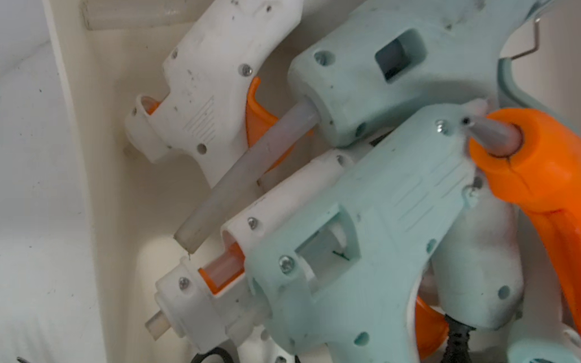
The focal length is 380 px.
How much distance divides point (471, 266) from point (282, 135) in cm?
8.8

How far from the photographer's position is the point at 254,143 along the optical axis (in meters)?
0.144

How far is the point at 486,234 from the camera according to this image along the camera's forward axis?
0.160m

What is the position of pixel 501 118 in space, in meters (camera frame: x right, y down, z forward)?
(0.065, -0.019, 0.140)

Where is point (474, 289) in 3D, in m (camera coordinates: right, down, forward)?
(0.070, 0.040, 0.167)

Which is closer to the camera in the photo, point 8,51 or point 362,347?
point 362,347

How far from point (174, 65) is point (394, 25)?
0.272ft

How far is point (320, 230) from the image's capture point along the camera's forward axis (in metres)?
0.128

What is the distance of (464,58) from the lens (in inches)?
5.87

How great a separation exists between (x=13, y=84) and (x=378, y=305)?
0.619 ft

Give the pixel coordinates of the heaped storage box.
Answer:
[89, 103]

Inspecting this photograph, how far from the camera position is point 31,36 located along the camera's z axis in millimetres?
171

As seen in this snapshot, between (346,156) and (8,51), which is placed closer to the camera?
(346,156)

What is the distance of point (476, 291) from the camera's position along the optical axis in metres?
0.168

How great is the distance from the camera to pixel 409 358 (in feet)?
0.457

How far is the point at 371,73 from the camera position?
5.54 inches

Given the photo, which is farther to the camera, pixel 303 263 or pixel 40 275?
pixel 40 275

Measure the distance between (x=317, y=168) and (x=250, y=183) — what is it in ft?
0.084

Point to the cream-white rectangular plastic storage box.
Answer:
[89,182]
